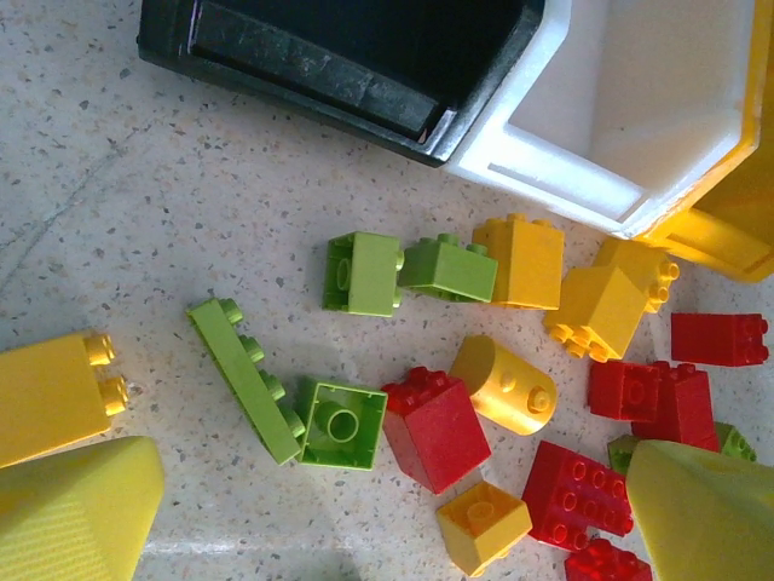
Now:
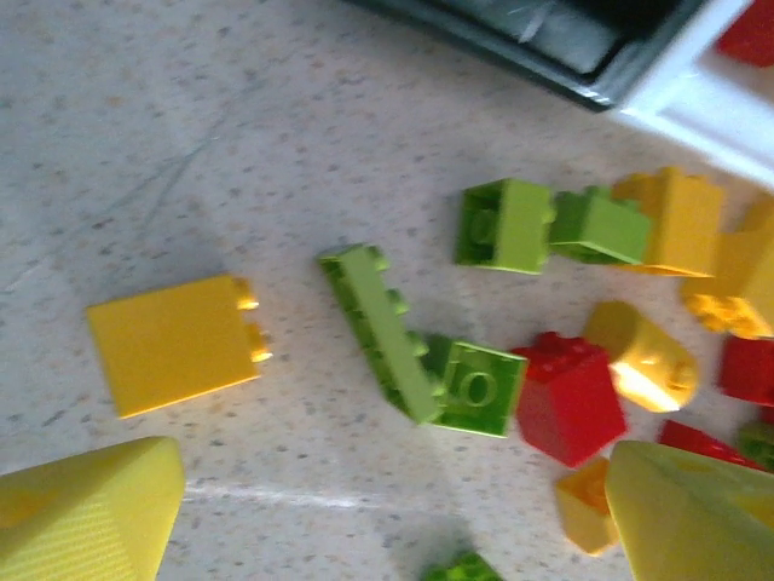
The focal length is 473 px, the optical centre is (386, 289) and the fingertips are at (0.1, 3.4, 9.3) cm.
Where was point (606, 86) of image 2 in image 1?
[436, 145]
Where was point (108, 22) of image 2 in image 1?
out of view
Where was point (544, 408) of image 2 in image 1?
[409, 439]
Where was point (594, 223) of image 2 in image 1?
[442, 267]
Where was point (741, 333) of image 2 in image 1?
[598, 357]
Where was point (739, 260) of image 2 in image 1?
[587, 293]
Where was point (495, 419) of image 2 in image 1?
[363, 453]
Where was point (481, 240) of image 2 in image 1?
[342, 286]
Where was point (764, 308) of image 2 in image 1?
[611, 333]
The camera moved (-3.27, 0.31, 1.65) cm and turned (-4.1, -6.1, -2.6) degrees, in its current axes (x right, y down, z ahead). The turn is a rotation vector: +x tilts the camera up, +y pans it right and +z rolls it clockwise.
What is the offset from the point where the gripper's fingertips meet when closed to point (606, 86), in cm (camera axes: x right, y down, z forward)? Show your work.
In image 1: (436, 145)
Lens distortion: small
Without the rotation = (436, 145) rotated by (4.1, 6.1, 2.6) degrees = (497, 108)
Disparity in x = 497 − 606 = -109 px
Pixels from centre = 497 − 386 = 111 px
Depth = (focal length × move right − pixels from centre × move ahead) ÷ disparity = (473 × (-3.27) − 111 × 1.65) ÷ (-109) = (-1546.71 − 183.15) ÷ (-109) = -1729.86 ÷ (-109) = 15.9 cm
Right of the camera = (x − centre x) × depth ÷ focal length = (606 − 386) × 15.9 ÷ 473 = 7.4 cm
Down from the camera = (y − centre y) × depth ÷ focal length = (86 − 289) × 15.9 ÷ 473 = -6.8 cm
From the fingertips = (right, down, depth) − fingertips = (7.4, -6.8, 15.9) − (0.1, 3.4, 9.3) = (7.3, -10.2, 6.6) cm
If I closed now, would that point be between the fingertips? no
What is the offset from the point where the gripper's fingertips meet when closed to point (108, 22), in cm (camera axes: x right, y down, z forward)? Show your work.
In image 1: out of view, so can't triangulate
Depth by eye ≈ 14.6 cm
Right of the camera ≈ -8.7 cm
Down from the camera ≈ -8.4 cm
From the fingertips = (right, down, depth) − fingertips = (-8.7, -8.4, 14.6) − (0.1, 3.4, 9.3) = (-8.8, -11.8, 5.3) cm
If I closed now, would that point be between the fingertips? no
